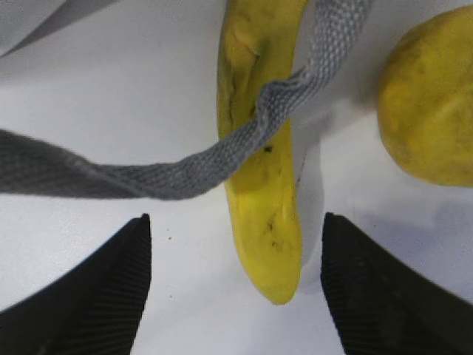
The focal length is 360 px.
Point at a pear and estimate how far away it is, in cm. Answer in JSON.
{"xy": [432, 104], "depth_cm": 14.0}
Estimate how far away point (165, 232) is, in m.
0.208
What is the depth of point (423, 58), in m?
0.145
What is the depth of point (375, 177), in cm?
20.1
